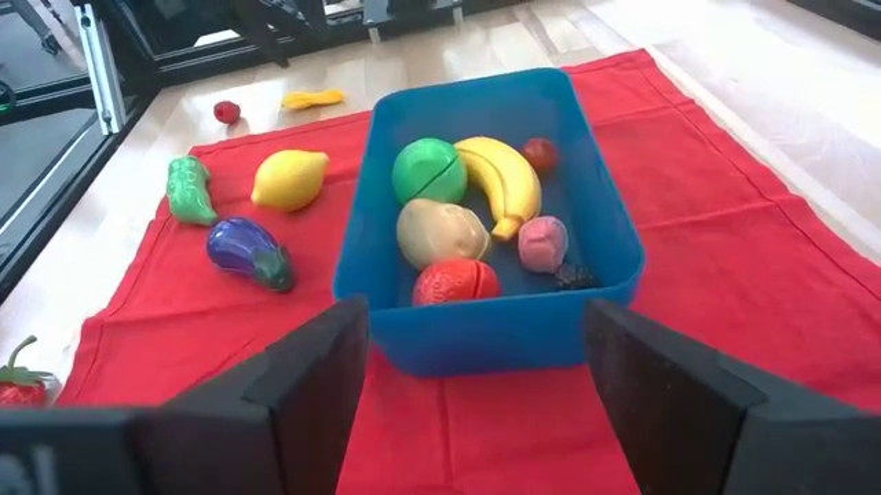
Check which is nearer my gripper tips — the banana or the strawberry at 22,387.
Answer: The banana.
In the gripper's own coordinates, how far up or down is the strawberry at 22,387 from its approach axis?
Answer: Down 10.1 centimetres.
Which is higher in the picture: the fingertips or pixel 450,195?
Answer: Pixel 450,195.
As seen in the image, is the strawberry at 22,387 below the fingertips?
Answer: Yep.
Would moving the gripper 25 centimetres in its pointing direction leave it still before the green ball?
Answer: Nope.
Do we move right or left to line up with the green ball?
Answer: Left.
